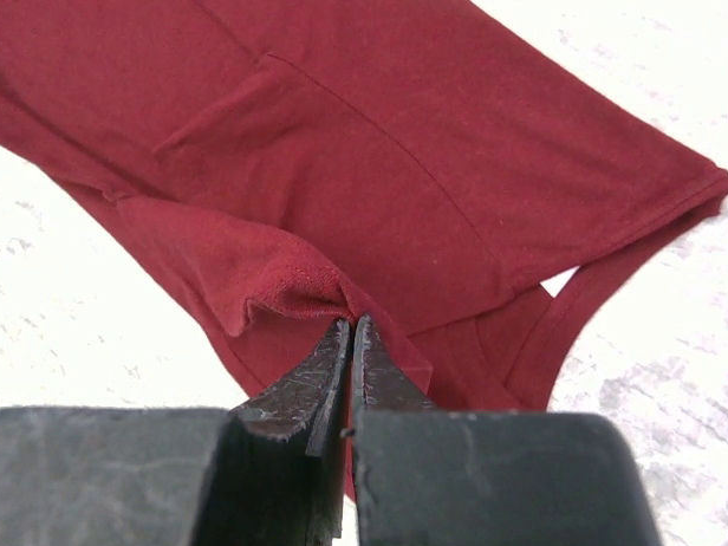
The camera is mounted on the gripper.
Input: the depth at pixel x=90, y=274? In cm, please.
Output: 32.7 cm
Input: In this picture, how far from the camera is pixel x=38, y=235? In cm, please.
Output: 33.5 cm
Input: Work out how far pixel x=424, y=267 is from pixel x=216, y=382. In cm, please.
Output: 15.7 cm
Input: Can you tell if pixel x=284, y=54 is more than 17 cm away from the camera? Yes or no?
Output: yes
